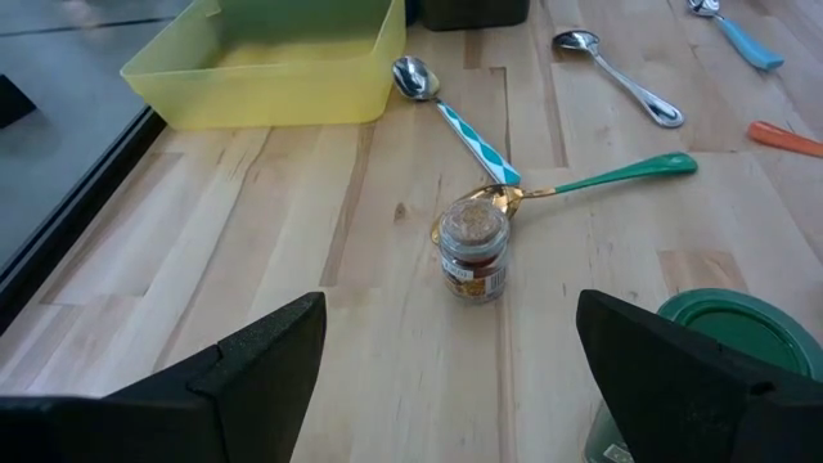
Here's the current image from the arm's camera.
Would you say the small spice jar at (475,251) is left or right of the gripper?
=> Right
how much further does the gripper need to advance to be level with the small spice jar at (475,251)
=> 0.107 metres
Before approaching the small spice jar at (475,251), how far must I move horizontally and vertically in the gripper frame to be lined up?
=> 0.021 metres to the right; 0.028 metres down
